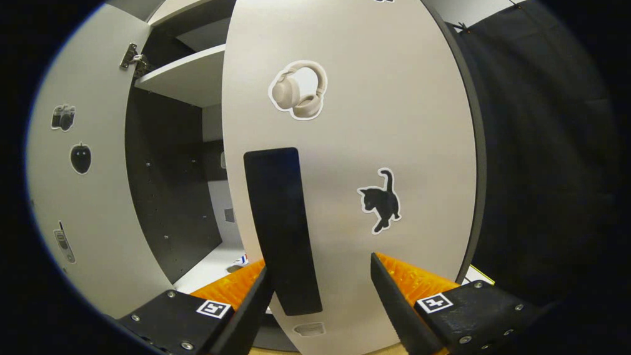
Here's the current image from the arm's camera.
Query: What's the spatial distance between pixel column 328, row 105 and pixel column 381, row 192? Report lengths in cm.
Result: ~9.7 cm.
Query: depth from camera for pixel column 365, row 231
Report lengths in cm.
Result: ~17.4 cm.
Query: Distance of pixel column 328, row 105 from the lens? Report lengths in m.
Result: ~0.154 m.
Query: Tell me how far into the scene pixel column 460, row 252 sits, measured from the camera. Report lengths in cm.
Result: ~18.9 cm.
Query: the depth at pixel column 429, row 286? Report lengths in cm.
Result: ~8.5 cm.
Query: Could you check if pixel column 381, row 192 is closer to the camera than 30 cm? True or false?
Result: True.
